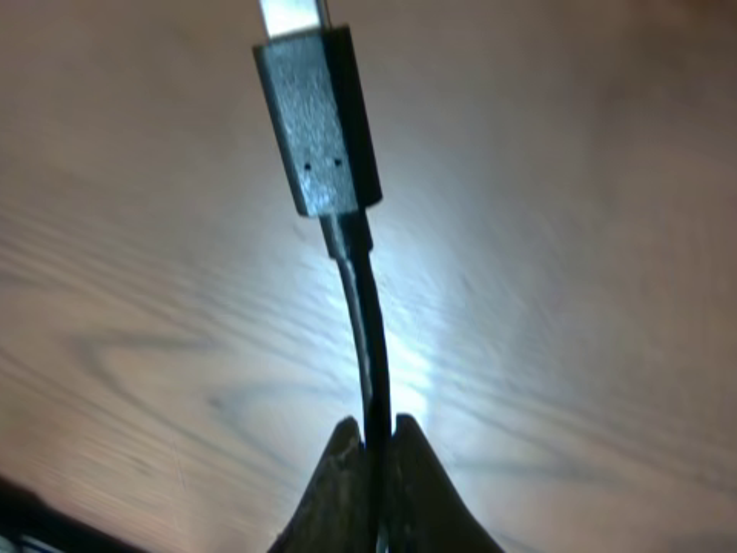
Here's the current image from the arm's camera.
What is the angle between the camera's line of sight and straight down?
approximately 28°
